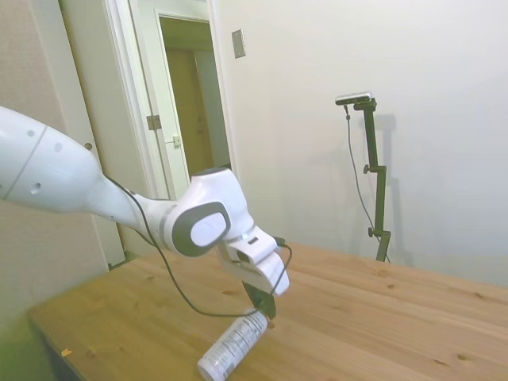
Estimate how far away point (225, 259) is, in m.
0.69
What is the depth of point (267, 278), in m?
0.56
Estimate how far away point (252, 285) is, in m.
0.68
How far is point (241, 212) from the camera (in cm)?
59.2
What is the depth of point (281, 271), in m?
0.58
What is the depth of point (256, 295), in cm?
68.8
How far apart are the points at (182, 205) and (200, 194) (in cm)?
3.8
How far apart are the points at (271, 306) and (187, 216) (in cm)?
30.1
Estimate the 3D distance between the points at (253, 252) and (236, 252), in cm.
4.2
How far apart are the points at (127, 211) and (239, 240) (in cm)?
21.0
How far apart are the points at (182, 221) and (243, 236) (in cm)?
13.4
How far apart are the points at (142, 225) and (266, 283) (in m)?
0.26
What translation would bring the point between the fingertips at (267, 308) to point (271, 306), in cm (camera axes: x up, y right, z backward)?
1.2, 0.8, 2.2
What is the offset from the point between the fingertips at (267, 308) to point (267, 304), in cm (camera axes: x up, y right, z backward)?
2.1, -0.1, 3.2
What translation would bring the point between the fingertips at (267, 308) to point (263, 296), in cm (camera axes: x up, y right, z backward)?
4.1, -1.0, 4.4
